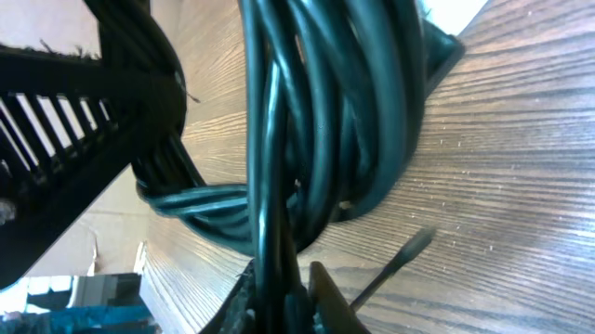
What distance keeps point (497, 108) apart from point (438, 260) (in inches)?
4.27

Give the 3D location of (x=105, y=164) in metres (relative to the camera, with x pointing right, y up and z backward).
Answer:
(-0.061, 0.000, -0.097)

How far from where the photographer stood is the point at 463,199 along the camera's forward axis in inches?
7.91

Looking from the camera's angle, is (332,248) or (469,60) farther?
(332,248)

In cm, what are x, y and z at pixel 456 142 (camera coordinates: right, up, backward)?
(11.2, 1.6, -21.0)

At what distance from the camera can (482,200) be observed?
19.2 centimetres

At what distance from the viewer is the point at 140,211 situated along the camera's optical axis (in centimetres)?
77.5

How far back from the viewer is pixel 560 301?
15.8cm

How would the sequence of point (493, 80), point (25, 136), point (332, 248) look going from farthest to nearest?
1. point (332, 248)
2. point (493, 80)
3. point (25, 136)

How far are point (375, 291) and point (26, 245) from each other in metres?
0.23

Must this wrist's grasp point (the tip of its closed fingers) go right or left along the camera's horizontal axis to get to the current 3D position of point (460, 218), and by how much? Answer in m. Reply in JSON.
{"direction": "right", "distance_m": 0.111}

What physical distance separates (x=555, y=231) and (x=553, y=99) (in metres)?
0.07

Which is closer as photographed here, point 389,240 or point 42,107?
point 42,107

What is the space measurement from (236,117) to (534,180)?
15.30 inches

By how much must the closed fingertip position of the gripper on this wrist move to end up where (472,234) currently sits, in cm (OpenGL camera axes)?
(11.5, -1.0, -9.9)

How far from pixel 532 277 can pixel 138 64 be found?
221mm

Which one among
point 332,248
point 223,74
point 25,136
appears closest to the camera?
point 25,136

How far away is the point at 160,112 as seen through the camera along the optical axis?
11.1 centimetres

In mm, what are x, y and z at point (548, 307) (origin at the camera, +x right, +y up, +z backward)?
(136, -77, -161)

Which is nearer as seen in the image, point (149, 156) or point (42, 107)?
point (42, 107)

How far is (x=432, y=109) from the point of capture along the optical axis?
225 mm

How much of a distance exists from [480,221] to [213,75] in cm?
51.7

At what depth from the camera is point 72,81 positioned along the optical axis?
0.284ft

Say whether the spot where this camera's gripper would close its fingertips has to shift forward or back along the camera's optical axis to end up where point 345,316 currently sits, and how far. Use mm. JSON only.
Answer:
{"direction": "back", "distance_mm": 34}

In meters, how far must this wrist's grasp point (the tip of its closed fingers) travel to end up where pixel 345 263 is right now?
0.19

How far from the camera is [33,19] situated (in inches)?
25.71

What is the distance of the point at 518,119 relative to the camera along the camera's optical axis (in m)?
0.18
